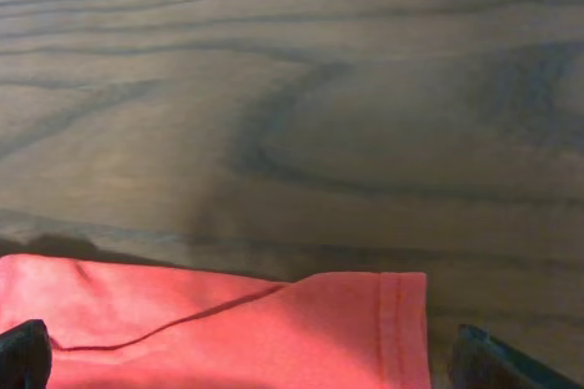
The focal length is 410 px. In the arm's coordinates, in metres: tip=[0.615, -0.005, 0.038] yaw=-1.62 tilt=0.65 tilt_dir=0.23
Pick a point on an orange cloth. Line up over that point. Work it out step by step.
Orange cloth: pixel (199, 352)
Where the gripper would land: (275, 336)
Gap right in the image ≈ -0.027 m
Gap up in the image ≈ -0.005 m
Image right, in the arm's axes = (cos(yaw), sin(yaw)) = (cos(-1.62), sin(-1.62)) = (-0.049, -0.999)
Image up, in the arm's axes = (-sin(yaw), cos(yaw)) = (0.999, -0.049)
Move = gap right · image right + gap up · image up = -0.027 · (-0.049, -0.999) + (-0.005) · (0.999, -0.049) = (-0.004, 0.027) m
Target = tip + move = (0.615, -0.005) + (-0.004, 0.027) = (0.611, 0.022) m
Distance to move = √((-0.004)² + 0.027²) = 0.027 m
Lined up already (within 0.02 m)? 0.027 ≥ 0.02, so no
